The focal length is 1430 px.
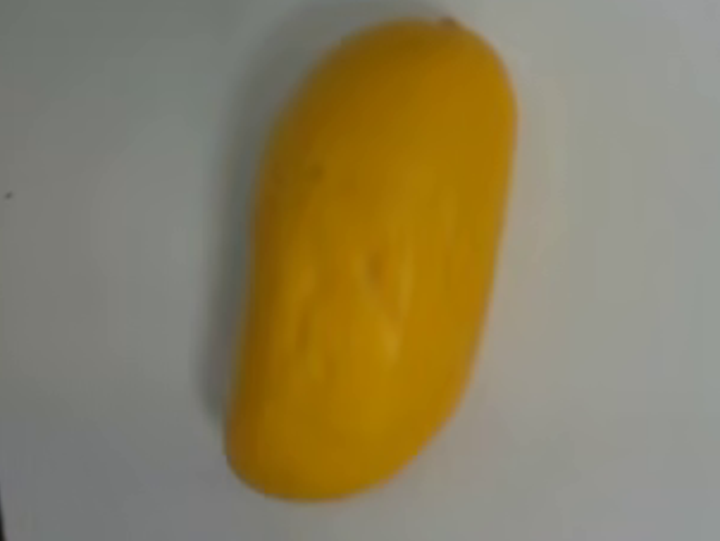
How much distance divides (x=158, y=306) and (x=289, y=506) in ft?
0.18

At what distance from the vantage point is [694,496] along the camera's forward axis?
32.0 centimetres

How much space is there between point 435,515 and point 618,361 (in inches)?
2.19

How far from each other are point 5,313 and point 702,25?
176mm

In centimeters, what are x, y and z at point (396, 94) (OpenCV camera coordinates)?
(0.7, -3.5, 28.5)

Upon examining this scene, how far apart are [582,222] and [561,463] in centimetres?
5.5

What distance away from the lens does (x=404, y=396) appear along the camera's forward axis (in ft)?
0.95

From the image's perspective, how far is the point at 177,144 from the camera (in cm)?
34.0

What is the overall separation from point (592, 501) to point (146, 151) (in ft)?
0.43

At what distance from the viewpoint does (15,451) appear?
354 mm

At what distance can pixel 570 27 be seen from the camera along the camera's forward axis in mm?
319

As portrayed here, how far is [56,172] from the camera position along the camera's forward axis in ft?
1.13

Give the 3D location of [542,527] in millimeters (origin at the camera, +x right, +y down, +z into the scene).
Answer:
(41, 58, 327)

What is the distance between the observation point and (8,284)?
1.148ft

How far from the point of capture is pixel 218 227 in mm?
340

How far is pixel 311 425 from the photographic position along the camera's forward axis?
0.29 metres

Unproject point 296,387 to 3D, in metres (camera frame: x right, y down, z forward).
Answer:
(-0.013, 0.023, 0.292)
